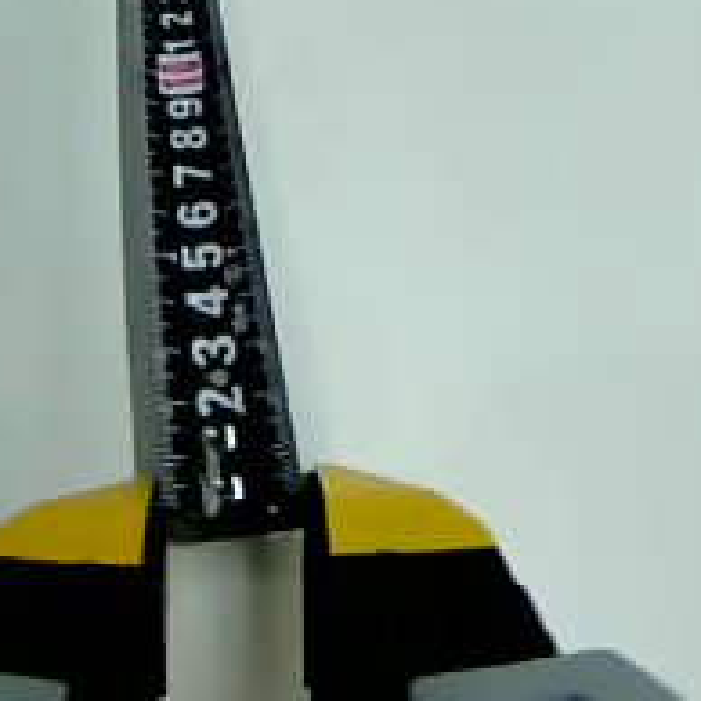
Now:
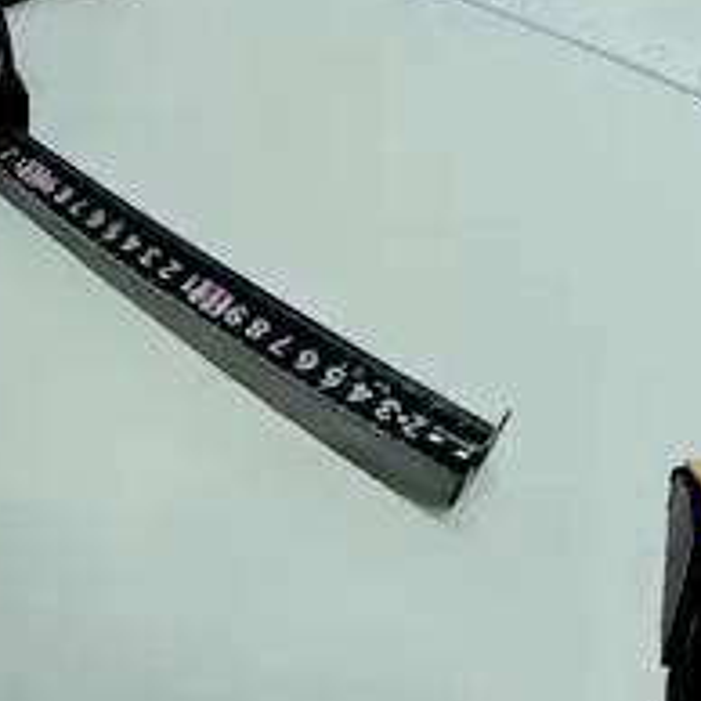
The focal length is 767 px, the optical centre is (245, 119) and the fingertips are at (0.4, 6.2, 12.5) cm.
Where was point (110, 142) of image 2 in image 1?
out of view
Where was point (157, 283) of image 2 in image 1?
[147, 24]
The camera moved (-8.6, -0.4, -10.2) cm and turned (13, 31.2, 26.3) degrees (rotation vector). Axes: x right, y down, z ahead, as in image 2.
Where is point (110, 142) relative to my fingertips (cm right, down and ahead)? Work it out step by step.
Same point in image 1: out of view, so can't triangulate
Estimated depth ≈ 33.4 cm
Right of the camera = (x − centre x) × depth / focal length = (110 − 245) × 33.4 / 767 = -5.9 cm
Down from the camera = (y − centre y) × depth / focal length = (142 − 119) × 33.4 / 767 = 1.0 cm
Offset = (right, down, depth) − fingertips = (-5.9, 1.0, 33.4) − (0.4, 6.2, 12.5) = (-6.3, -5.2, 20.9) cm
Between the fingers? no
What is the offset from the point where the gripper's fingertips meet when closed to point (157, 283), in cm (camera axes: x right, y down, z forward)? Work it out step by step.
Same point in image 1: (147, 24)
Lens distortion: small
Without the rotation = (147, 24) rotated by (-13, -31.2, -26.3) degrees = (-350, 379)
Shift in x = -350 − 157 = -507 px
Pixels from centre = -350 − 245 = -595 px
Depth = (focal length × move right − pixels from centre × move ahead) / shift = (767 × (-8.6) − (-595) × (-10.2)) / (-507) = (-6596.2 − 6069) / (-507) = -12665.2 / (-507) = 25.0 cm
Right of the camera ≈ -2.9 cm
Down from the camera ≈ 5.5 cm
Offset = (right, down, depth) − fingertips = (-2.9, 5.5, 25.0) − (0.4, 6.2, 12.5) = (-3.3, -0.7, 12.5) cm
Between the fingers? no
